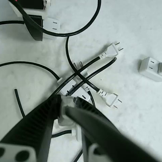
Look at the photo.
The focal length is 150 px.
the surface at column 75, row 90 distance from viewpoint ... 23 cm
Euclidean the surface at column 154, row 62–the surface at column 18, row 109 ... 24 cm
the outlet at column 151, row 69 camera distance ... 27 cm
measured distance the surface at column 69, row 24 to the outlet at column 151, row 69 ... 16 cm
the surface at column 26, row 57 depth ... 25 cm
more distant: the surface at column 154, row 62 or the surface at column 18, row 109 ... The surface at column 154, row 62
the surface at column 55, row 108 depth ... 12 cm
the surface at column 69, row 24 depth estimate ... 27 cm
